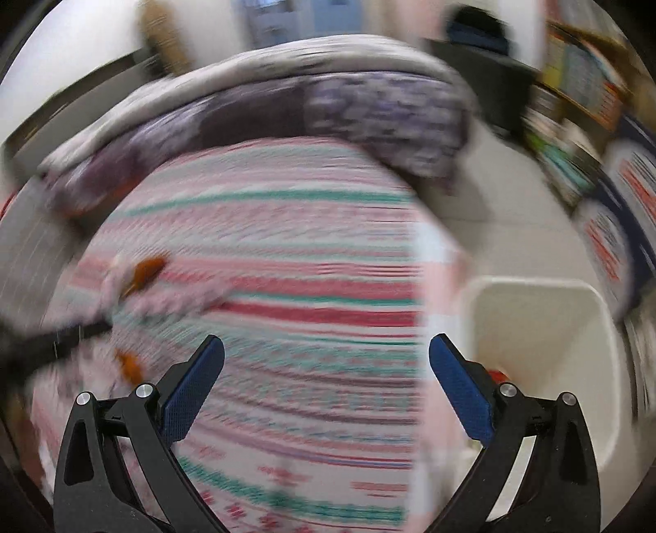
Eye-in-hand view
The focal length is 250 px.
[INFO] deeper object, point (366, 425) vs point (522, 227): point (522, 227)
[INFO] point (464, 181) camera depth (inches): 27
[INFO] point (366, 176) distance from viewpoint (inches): 13
